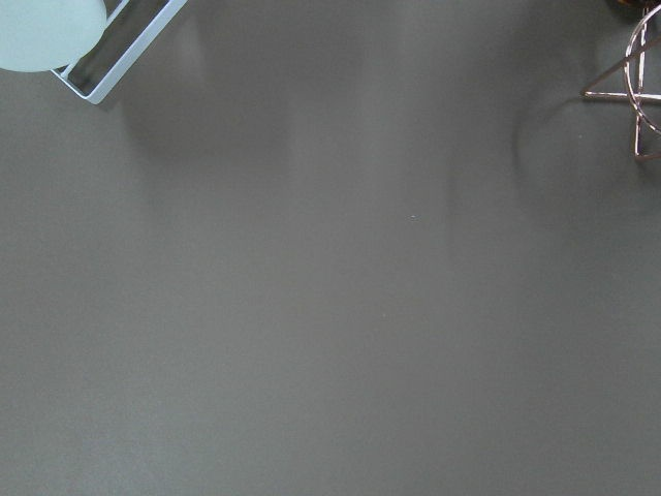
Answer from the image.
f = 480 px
How much distance separates the camera from the spot at pixel (x=298, y=148), in cm?

35.0

In this picture, how far from the camera is the spot at pixel (x=305, y=160), in cm?

35.0

Not the pixel distance, the real one: how far is the spot at pixel (x=184, y=477) from the spot at pixel (x=584, y=330), in cm?

31.0

how far is the spot at pixel (x=315, y=239) from the spot at pixel (x=97, y=233) in real life
(in cm)

16.2

what is distance between the spot at pixel (x=305, y=160) and the spot at pixel (x=429, y=86)
(in cm)

10.4

How far does the spot at pixel (x=184, y=477) lie from the point of view of this shot, in cm?

35.5

